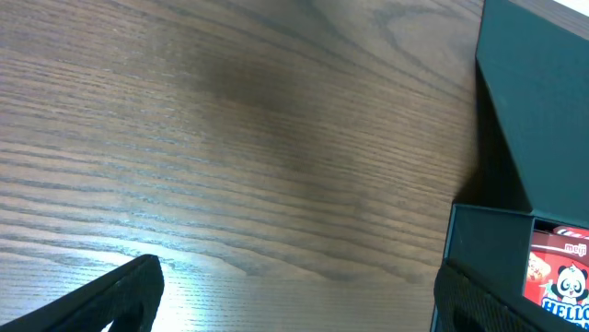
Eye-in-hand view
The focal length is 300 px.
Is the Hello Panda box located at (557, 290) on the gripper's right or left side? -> right
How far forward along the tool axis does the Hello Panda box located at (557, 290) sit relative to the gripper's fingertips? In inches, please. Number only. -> 4.0
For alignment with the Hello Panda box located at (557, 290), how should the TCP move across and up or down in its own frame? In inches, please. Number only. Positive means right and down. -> [8.3, 4.9]
